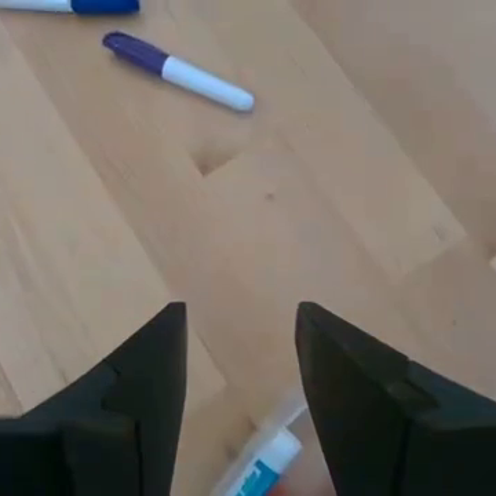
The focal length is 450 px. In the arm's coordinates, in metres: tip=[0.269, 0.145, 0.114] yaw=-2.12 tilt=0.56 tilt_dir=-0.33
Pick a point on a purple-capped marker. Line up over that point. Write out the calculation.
Purple-capped marker: pixel (132, 48)
Where the gripper would land: (265, 326)
Error right in the image ≈ -0.066 m
Error up in the image ≈ 0.146 m
Image right, in the arm's axes = (cos(yaw), sin(yaw)) = (cos(-2.12), sin(-2.12)) = (-0.522, -0.853)
Image up, in the arm's axes = (-sin(yaw), cos(yaw)) = (0.853, -0.522)
Move = error right × image right + error up × image up = -0.066 × (-0.522, -0.853) + 0.146 × (0.853, -0.522) = (0.159, -0.020) m
Goal = tip + move = (0.269, 0.145) + (0.159, -0.020) = (0.428, 0.125) m
Distance to move = √(0.159² + (-0.020)²) = 0.160 m
Lined up before the move (within 0.02 m)? 0.160 ≥ 0.02, so no
